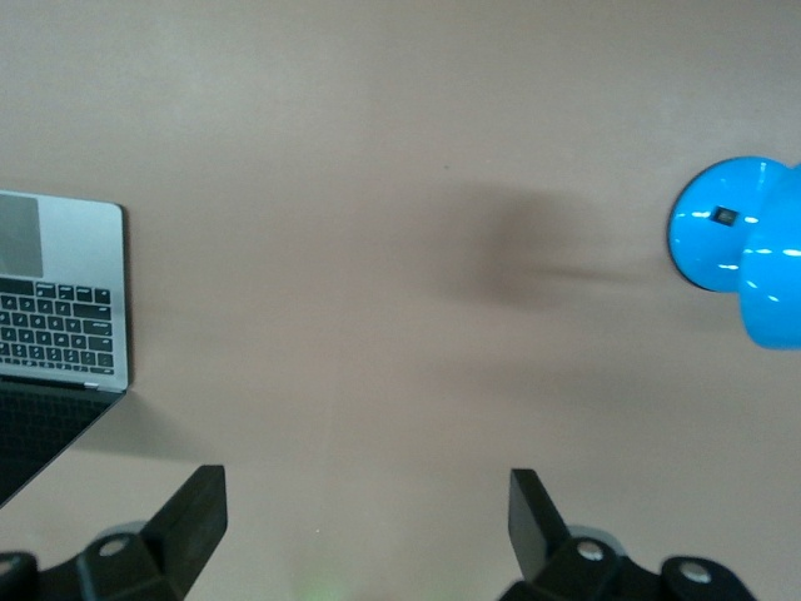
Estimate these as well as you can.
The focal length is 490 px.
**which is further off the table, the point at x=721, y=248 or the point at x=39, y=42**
The point at x=721, y=248.

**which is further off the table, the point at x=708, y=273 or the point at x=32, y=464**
The point at x=32, y=464.

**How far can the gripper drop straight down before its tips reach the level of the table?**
14.5 in.

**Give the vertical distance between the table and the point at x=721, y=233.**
0.9 in.

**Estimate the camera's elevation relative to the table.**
20.1 in.

